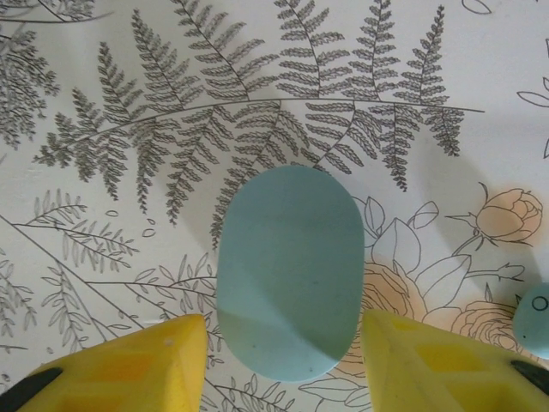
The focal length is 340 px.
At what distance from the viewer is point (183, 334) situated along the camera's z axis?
3.06 inches

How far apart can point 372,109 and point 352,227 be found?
48 millimetres

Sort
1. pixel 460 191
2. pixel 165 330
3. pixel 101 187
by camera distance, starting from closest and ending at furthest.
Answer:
pixel 165 330 → pixel 460 191 → pixel 101 187

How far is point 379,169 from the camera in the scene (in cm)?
11.1

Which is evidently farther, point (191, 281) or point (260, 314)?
point (191, 281)

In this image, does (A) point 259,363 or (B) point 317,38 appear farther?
(B) point 317,38

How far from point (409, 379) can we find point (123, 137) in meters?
0.121

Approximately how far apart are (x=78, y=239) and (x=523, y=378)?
0.141 meters

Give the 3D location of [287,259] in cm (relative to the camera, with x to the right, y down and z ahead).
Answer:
(0.3, 1.4, 8.8)

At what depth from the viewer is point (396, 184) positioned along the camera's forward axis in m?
0.110

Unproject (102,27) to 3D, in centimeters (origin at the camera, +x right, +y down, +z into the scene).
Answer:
(-6.9, -7.0, 13.0)

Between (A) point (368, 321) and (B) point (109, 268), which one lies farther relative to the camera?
(B) point (109, 268)

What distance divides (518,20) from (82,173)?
162mm

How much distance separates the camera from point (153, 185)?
124 millimetres

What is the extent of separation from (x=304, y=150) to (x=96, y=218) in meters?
0.084

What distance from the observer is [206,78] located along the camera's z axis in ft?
0.402

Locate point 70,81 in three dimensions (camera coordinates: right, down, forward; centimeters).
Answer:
(-8.2, -5.0, 13.2)

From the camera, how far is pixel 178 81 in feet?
0.407

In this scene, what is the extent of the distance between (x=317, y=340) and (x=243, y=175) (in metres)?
0.060

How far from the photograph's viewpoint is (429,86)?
10.9cm

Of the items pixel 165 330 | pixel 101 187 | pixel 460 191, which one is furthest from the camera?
pixel 101 187

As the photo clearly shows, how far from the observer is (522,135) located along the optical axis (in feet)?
0.342

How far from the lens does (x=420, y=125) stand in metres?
0.109
